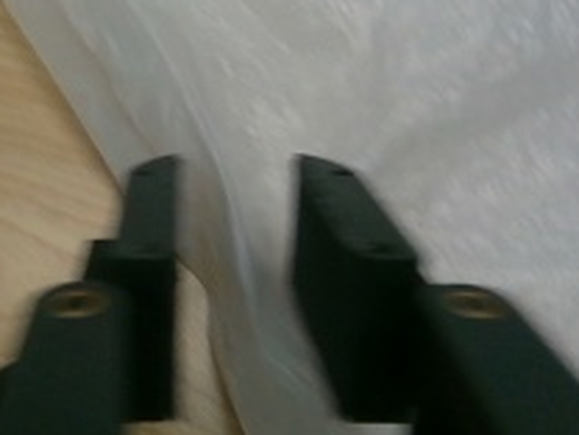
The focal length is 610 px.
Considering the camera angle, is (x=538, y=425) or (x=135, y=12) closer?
(x=538, y=425)

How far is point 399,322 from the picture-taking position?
8.0cm

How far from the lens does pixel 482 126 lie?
0.399 ft

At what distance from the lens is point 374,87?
12.1 centimetres

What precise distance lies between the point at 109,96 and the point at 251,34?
0.107 feet

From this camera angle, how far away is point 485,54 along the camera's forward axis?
13.0 centimetres

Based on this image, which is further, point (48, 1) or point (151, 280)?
point (48, 1)

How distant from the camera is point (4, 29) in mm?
134

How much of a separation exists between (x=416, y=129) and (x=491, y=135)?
1.5 centimetres

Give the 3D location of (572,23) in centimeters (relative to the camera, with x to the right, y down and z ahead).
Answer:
(6.0, -4.2, 13.9)

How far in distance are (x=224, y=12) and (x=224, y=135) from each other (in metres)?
0.032

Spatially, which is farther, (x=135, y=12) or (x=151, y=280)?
(x=135, y=12)

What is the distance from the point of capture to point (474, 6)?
137 mm

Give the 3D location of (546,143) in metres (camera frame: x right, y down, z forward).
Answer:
(0.048, -0.014, 0.123)

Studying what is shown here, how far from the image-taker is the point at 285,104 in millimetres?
117

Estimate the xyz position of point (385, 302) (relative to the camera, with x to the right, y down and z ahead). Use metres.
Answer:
(0.011, 0.010, 0.079)

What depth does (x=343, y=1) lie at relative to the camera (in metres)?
0.130

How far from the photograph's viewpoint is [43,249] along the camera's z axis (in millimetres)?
112

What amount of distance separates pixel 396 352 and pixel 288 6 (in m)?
0.079

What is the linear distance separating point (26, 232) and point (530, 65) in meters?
0.107
